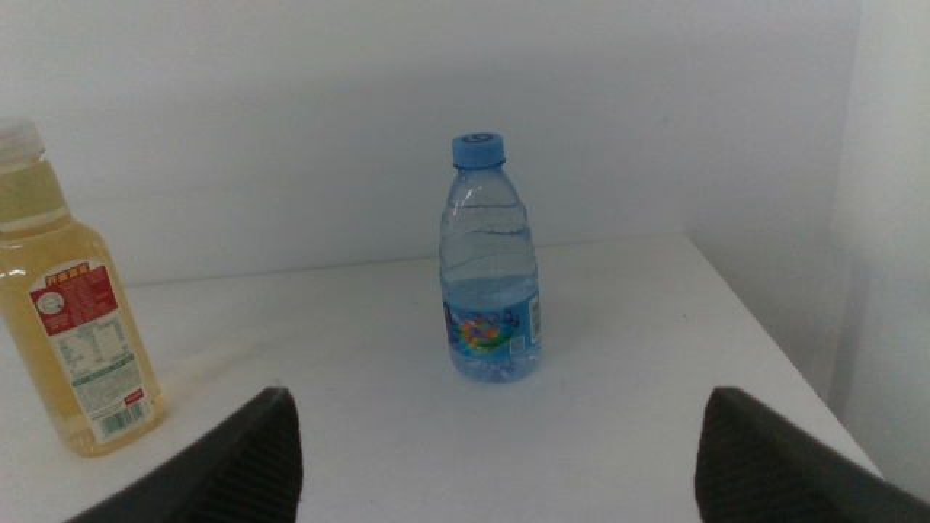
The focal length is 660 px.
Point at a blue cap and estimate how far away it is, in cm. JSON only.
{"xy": [475, 147], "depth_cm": 38.9}
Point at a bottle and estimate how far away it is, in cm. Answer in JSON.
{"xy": [488, 281], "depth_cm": 41.5}
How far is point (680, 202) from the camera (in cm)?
63.7
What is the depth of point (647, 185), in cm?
63.0
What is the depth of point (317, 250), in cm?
66.8
